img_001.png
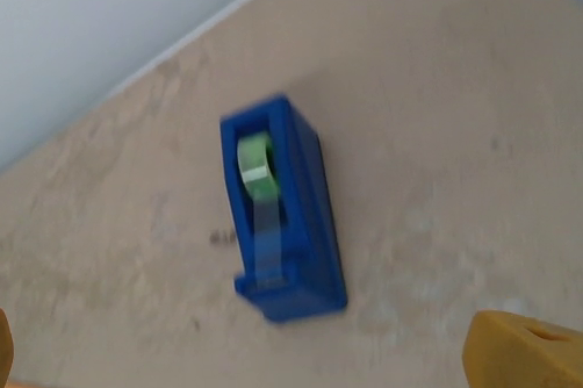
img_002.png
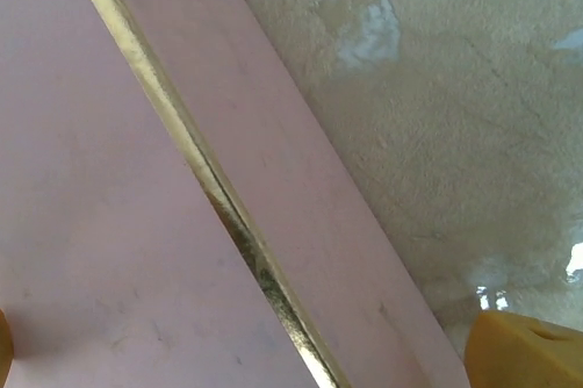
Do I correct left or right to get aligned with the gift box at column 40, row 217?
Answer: left
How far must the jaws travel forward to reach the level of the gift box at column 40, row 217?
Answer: ~0.2 inches
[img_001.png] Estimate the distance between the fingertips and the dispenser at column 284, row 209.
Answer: ~8.7 inches
